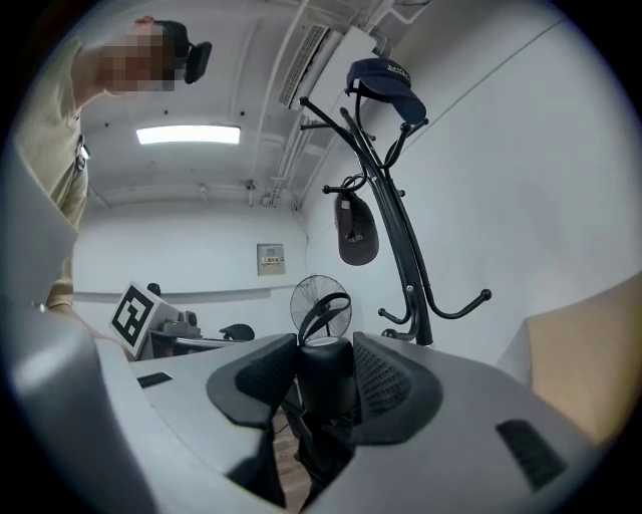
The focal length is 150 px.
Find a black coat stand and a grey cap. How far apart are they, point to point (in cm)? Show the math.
Black coat stand: pixel (396, 232), depth ≈ 28.4 cm
Grey cap: pixel (356, 232), depth ≈ 54.4 cm
Gap in the image plane ≈ 5.4 cm
Depth gap = 54.4 - 28.4 = 26.0 cm
Distance = sqrt(gap in the image plane^2 + depth gap^2) = sqrt(5.4^2 + 26.0^2) = 26.6 cm
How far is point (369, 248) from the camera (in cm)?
47.9
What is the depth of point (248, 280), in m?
2.31
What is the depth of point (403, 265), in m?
0.27
